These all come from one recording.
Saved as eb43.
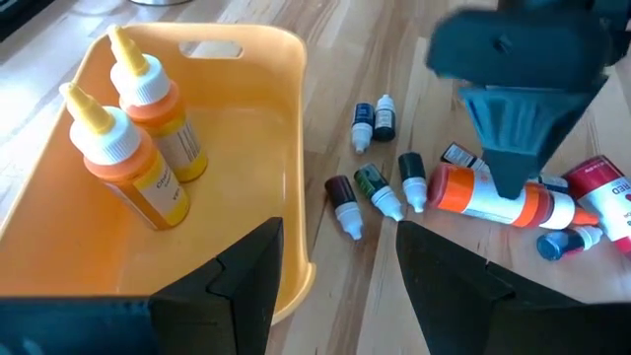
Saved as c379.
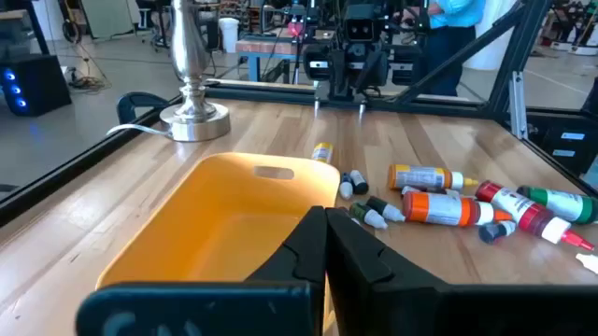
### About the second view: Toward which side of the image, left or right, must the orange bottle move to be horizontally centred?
left

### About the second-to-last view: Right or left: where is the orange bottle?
left

